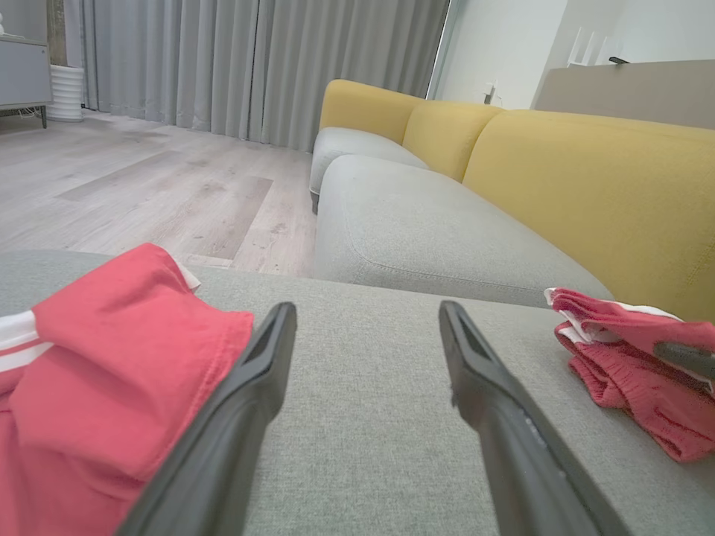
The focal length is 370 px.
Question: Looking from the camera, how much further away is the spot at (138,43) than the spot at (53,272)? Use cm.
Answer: 268.5 cm.

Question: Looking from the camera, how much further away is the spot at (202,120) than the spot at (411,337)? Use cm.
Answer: 300.1 cm.

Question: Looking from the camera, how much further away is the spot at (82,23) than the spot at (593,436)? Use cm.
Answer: 266.3 cm.

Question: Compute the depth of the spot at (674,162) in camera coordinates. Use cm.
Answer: 68.7 cm.

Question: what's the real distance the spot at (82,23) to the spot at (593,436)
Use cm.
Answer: 411.4 cm.

